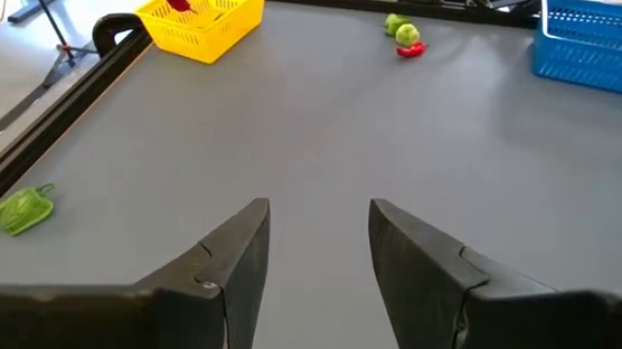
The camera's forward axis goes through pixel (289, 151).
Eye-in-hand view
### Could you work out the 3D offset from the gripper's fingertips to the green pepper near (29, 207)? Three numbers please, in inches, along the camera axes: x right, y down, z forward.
(-8.8, 1.1, 7.2)

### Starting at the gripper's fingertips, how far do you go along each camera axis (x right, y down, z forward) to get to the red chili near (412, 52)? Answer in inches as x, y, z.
(5.7, -5.7, 13.7)

